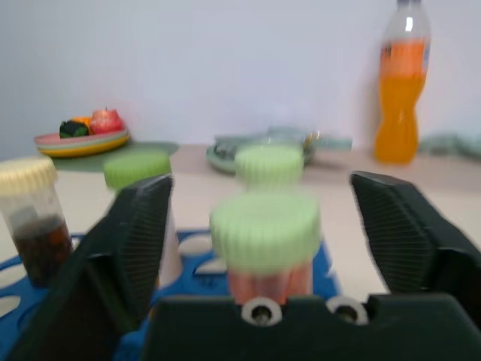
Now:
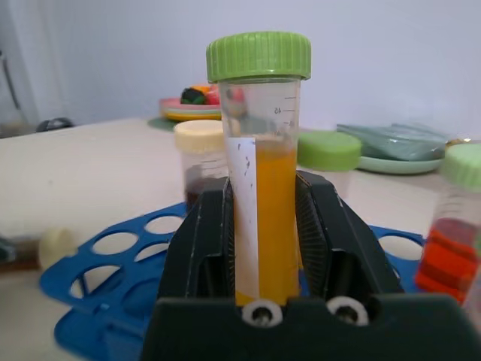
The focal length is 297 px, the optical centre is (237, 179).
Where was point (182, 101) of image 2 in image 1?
[61, 136]
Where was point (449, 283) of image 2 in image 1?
hidden
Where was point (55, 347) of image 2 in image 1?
out of view
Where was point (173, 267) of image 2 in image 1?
on the gripper
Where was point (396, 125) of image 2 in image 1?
[271, 128]
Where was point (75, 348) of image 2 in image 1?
out of view
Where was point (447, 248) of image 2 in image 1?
hidden
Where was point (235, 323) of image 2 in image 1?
on the gripper
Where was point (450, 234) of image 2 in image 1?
hidden
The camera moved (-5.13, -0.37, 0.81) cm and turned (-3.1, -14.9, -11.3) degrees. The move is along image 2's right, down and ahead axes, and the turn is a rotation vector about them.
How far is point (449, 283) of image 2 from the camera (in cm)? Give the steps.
Same point in image 1: hidden, so can't triangulate
Estimated depth ≈ 14.3 cm
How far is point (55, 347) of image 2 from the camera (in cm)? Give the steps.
Same point in image 1: out of view, so can't triangulate
Estimated depth ≈ 16.2 cm
